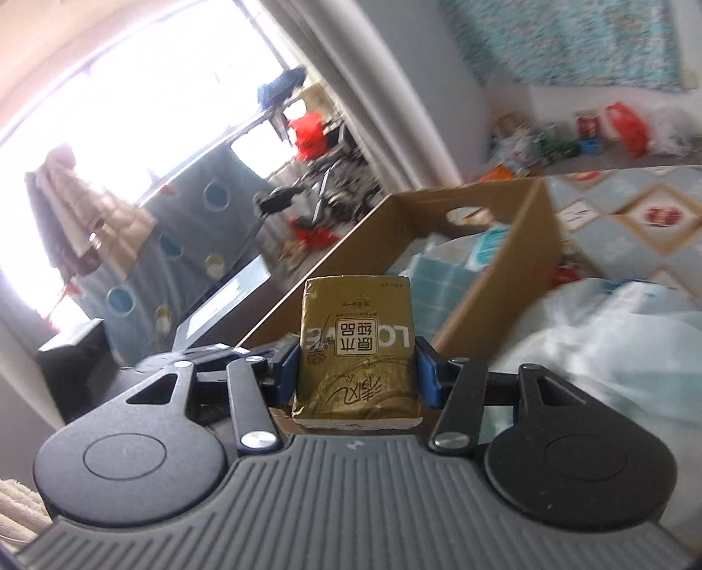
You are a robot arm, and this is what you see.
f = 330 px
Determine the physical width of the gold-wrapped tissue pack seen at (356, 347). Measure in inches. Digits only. 1.7
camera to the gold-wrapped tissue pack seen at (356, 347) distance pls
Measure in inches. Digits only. 4.8
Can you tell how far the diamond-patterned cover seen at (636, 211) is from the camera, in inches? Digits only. 14.1
